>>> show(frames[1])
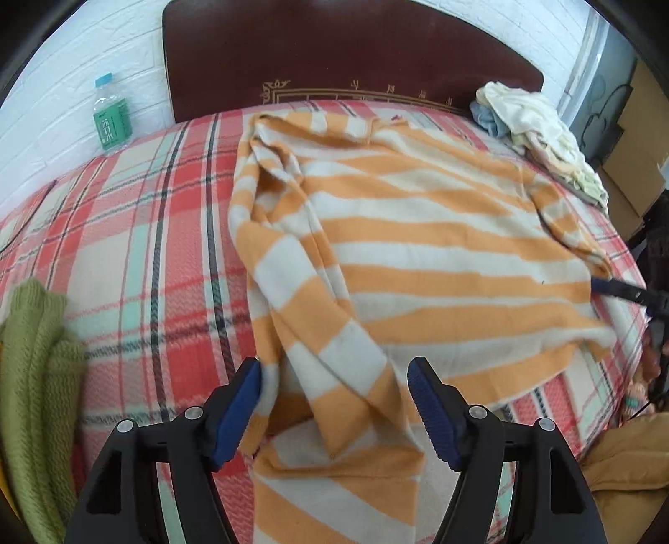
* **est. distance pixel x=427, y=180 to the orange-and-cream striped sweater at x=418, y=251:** 9.6 cm
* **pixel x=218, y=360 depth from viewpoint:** 13.9 cm
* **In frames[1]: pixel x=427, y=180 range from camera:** 23.0 cm
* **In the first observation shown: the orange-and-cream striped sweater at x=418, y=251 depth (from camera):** 18.7 cm
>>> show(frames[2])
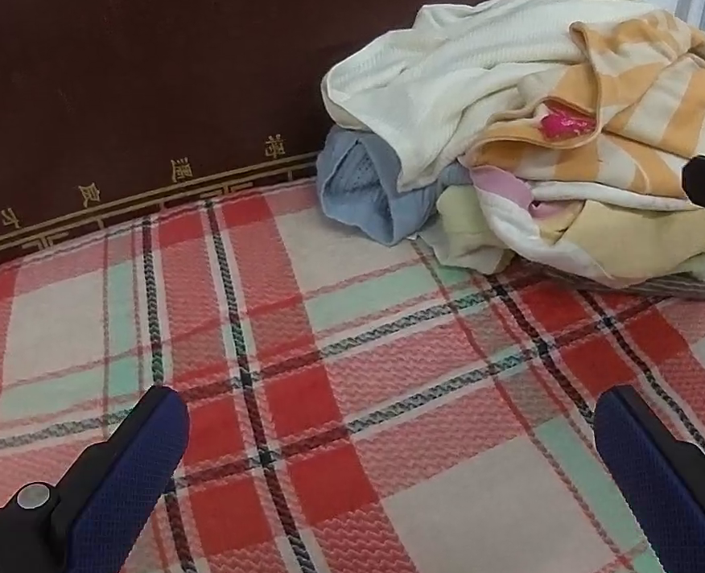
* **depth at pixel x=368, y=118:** 29.0 cm
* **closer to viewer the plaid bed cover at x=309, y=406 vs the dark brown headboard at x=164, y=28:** The plaid bed cover
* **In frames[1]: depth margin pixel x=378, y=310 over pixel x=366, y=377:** 3.7 cm
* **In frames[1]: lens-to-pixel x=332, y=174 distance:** 21.5 cm
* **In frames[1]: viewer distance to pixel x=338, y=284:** 15.0 cm
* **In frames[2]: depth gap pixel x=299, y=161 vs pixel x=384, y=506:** 17.6 cm
